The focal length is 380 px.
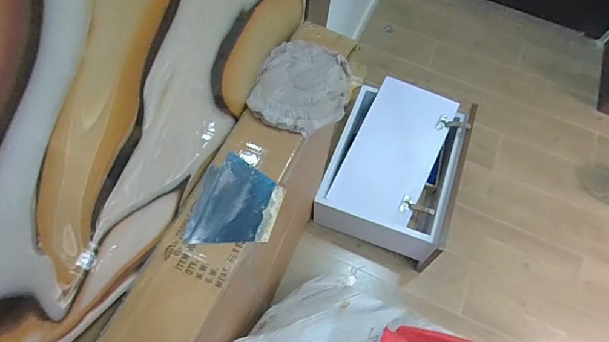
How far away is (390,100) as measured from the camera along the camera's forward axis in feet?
4.752

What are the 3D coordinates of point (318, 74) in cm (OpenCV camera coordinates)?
(2.3, -15.8, 62.7)

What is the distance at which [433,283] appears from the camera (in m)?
1.374

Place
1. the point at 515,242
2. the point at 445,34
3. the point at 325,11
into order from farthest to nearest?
the point at 445,34 > the point at 515,242 > the point at 325,11

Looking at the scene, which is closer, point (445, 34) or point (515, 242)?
point (515, 242)

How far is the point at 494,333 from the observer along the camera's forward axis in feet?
4.254

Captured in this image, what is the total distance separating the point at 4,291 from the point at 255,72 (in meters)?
0.429

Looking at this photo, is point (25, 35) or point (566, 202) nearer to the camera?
point (25, 35)

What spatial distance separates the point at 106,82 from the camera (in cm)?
29.2

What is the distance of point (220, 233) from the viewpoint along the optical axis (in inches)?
20.19

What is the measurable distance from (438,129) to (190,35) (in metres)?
1.214

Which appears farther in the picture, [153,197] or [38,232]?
[153,197]

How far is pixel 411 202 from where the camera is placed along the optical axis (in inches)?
52.89

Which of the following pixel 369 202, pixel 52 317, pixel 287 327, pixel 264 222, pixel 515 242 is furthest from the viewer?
pixel 515 242

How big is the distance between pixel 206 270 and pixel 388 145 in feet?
3.464

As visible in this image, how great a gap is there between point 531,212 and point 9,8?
1785mm

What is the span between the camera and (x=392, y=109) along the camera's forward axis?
1444 millimetres

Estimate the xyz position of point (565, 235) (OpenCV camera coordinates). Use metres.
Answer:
(1.032, 0.257, 1.519)

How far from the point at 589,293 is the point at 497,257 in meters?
0.343

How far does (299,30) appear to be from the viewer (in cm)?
70.3

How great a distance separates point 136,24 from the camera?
30.0cm

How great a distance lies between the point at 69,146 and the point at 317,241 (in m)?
1.183

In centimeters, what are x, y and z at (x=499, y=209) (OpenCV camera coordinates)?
(83.0, 16.4, 164.0)
